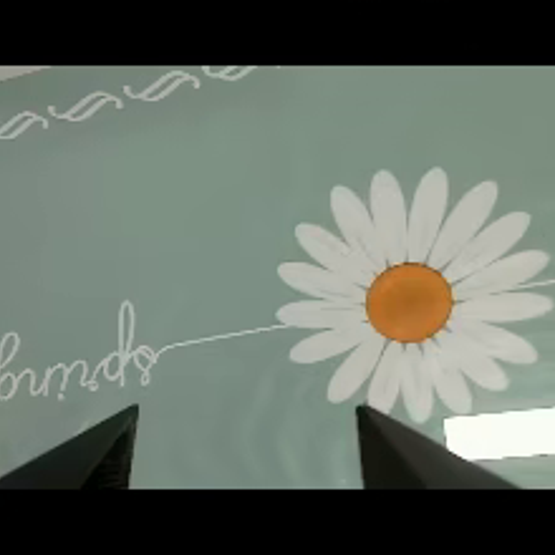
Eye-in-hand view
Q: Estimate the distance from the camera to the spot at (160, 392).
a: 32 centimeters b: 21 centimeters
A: a
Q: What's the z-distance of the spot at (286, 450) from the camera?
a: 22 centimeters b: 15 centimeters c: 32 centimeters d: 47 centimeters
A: c
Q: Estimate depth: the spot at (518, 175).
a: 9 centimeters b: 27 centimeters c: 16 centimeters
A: b
